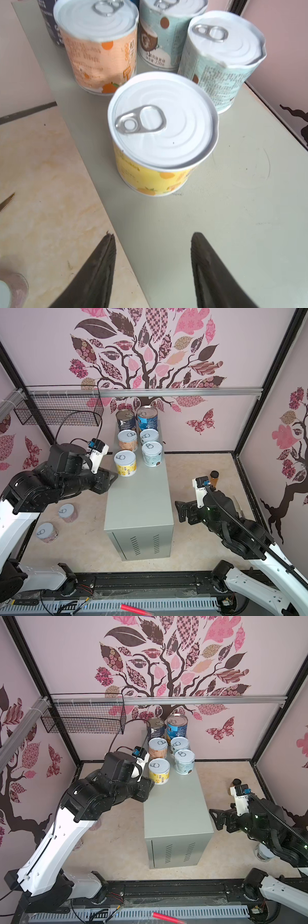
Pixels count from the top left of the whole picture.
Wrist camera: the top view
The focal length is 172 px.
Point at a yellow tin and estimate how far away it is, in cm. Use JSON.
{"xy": [162, 133], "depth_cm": 11.1}
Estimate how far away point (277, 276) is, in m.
0.135
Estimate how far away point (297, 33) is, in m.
0.573
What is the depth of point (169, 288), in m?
0.125
